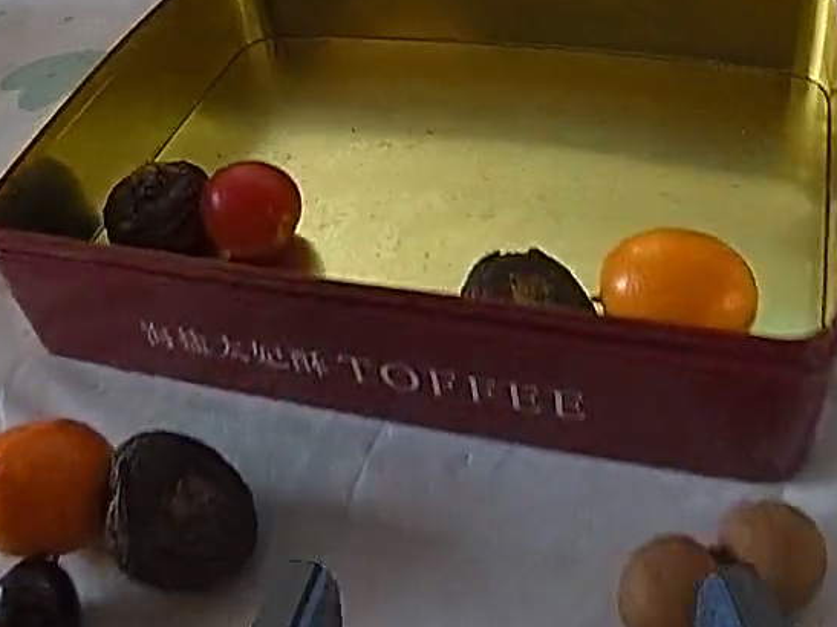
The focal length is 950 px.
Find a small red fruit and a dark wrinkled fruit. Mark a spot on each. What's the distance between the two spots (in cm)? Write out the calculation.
Small red fruit: pixel (245, 208), depth: about 26.9 cm
Dark wrinkled fruit: pixel (178, 519), depth: about 20.2 cm
Gap across the image: about 8.0 cm
Depth gap = 26.9 - 20.2 = 6.7 cm
Distance = sqrt(gap across the image^2 + depth gap^2) = sqrt(8.0^2 + 6.7^2) = 10.4 cm
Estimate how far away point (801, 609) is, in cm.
19.9
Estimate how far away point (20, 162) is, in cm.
25.4
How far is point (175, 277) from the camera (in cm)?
22.1
